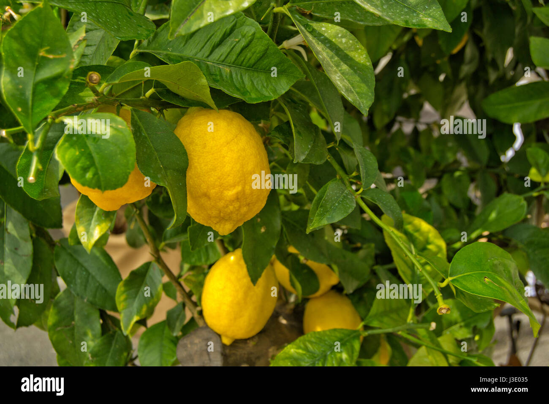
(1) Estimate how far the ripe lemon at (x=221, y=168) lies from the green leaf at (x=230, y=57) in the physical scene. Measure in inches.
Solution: around 2.9 inches
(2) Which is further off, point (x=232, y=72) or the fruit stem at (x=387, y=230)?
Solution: the fruit stem at (x=387, y=230)
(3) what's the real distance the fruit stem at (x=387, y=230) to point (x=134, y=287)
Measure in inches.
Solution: around 11.3 inches
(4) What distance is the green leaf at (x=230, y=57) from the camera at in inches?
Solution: around 17.1 inches
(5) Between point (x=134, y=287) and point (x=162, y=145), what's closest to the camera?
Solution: point (x=162, y=145)
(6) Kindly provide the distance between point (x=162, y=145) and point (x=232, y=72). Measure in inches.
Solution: around 2.7 inches
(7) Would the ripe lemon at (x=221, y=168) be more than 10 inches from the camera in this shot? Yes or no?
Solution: yes
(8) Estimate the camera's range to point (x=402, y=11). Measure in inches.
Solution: around 16.8 inches
